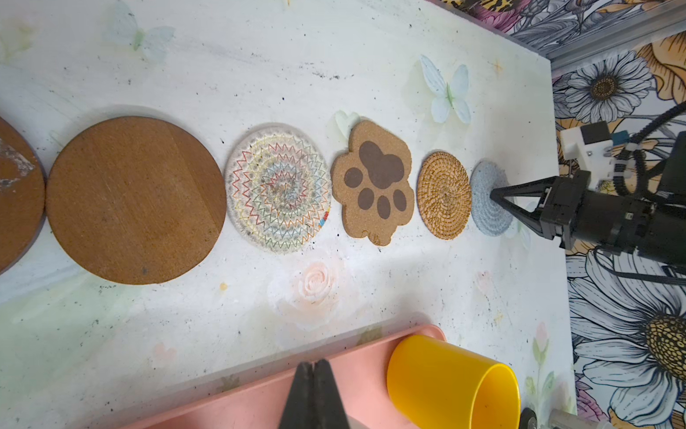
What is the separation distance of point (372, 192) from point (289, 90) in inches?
5.05

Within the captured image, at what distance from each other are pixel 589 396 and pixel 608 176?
19.89 inches

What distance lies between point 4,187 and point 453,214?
0.43m

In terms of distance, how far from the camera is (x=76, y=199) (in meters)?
0.17

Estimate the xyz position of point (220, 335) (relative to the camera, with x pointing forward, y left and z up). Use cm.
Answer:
(23.0, 9.9, -9.1)

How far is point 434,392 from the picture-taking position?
0.896 ft

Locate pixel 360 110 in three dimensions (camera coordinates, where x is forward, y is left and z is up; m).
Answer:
(0.328, -0.017, 0.107)

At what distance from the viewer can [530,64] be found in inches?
22.55

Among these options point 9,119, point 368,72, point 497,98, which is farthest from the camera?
point 497,98

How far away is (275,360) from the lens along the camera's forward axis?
257 mm

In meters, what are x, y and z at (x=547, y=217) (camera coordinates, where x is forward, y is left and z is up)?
(0.379, -0.241, -0.003)

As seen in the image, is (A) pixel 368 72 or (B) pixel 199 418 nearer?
(B) pixel 199 418

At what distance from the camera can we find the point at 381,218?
1.081 ft

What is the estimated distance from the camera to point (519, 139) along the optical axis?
53.5cm

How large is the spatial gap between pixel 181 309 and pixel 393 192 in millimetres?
238

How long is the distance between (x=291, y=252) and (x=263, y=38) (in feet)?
0.60

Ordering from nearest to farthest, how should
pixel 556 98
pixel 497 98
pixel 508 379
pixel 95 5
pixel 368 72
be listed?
pixel 95 5 < pixel 508 379 < pixel 368 72 < pixel 497 98 < pixel 556 98

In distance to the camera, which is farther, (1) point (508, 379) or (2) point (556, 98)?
(2) point (556, 98)

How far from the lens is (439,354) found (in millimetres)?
296

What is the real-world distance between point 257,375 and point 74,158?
202mm

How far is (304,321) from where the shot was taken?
0.28m

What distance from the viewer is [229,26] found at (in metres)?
0.24

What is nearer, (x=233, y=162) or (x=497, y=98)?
(x=233, y=162)
